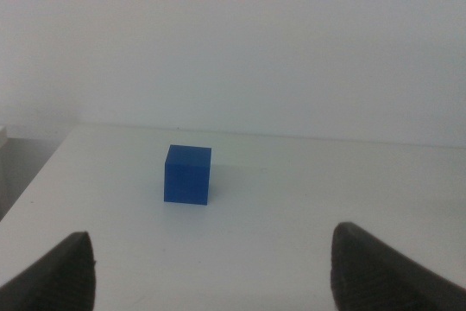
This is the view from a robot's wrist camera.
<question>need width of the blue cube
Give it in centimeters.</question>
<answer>5 cm</answer>
